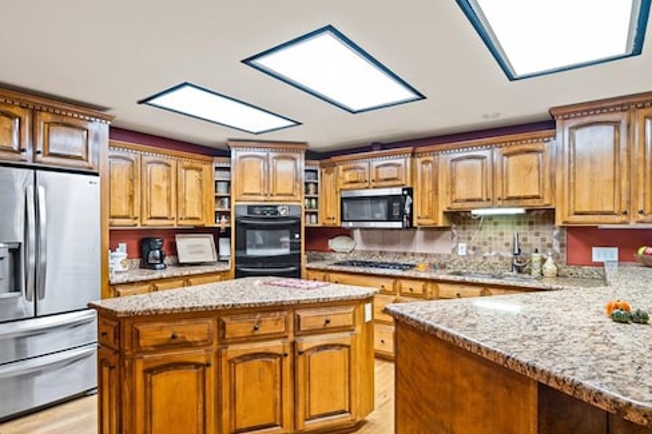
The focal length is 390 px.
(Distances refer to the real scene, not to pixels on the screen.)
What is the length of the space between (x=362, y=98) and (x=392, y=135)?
1.29 m

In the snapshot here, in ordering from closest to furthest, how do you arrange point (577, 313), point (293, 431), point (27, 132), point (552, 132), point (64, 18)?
1. point (577, 313)
2. point (64, 18)
3. point (293, 431)
4. point (27, 132)
5. point (552, 132)

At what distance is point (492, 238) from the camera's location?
12.9ft

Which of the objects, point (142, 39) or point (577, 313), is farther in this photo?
point (142, 39)

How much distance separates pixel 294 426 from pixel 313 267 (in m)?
2.31

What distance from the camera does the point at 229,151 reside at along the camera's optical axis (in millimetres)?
4928

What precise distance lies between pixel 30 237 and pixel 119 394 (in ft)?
4.77

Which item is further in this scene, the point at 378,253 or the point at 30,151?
the point at 378,253

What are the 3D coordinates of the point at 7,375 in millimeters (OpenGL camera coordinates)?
(-2108, -1052, -2575)

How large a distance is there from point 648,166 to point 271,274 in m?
3.44

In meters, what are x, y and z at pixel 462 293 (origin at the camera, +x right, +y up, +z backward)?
(1.21, -0.67, -3.48)

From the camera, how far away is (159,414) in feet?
6.58

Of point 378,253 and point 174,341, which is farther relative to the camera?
point 378,253

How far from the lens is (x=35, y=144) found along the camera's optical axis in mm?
2791

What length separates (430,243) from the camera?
14.3 feet

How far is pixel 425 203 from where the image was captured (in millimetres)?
4065

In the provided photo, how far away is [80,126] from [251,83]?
1486 millimetres

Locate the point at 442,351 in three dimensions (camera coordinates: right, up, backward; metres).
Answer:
(0.36, -0.41, -1.20)

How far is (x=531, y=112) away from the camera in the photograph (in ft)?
11.0

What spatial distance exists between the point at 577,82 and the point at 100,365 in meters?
3.38

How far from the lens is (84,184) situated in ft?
9.88

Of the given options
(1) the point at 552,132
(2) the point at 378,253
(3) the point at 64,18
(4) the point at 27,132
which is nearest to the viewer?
(3) the point at 64,18

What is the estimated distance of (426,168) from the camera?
160 inches
